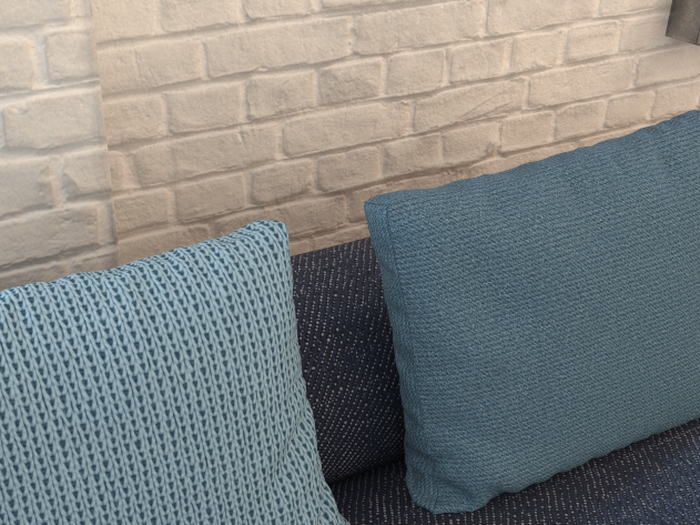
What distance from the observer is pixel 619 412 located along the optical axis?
1282 millimetres

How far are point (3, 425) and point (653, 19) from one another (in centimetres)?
151

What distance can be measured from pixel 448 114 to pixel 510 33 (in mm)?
171

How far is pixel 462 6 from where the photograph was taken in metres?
1.69

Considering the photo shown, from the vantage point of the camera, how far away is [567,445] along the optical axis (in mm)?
1248

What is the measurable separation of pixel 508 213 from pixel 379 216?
156mm

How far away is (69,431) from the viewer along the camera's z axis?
910 millimetres

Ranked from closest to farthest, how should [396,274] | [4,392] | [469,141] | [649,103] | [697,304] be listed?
[4,392], [396,274], [697,304], [469,141], [649,103]

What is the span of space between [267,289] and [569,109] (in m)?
1.06

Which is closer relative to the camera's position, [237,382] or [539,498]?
[237,382]

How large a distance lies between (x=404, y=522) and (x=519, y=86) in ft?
3.05

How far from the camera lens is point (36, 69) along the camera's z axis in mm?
1175

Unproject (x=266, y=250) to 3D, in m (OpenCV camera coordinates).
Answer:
(-0.09, -0.01, 1.05)

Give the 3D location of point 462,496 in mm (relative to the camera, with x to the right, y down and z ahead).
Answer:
(143, 298, 1219)

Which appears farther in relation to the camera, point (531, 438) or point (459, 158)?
point (459, 158)

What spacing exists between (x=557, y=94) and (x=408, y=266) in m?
0.87

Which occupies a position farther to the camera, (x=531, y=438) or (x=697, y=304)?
(x=697, y=304)

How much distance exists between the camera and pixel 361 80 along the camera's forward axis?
1642mm

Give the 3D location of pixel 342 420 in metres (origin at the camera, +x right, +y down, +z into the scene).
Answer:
(-0.01, 0.21, 1.25)

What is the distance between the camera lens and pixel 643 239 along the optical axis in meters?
1.25

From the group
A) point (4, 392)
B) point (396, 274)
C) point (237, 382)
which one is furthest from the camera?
point (396, 274)

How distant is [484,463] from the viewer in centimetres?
119

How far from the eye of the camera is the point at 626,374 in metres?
1.27
